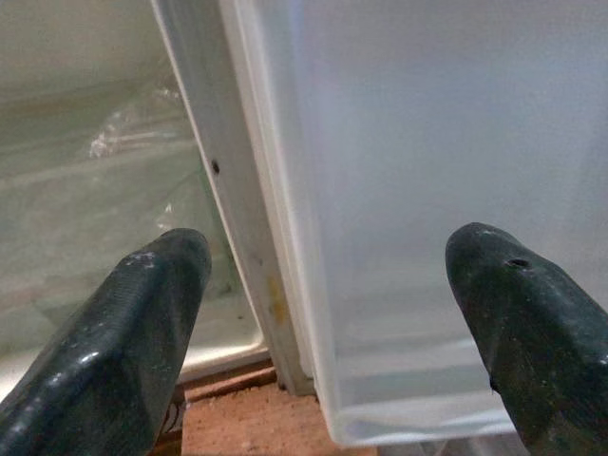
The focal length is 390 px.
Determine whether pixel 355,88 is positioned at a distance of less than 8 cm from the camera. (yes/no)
No
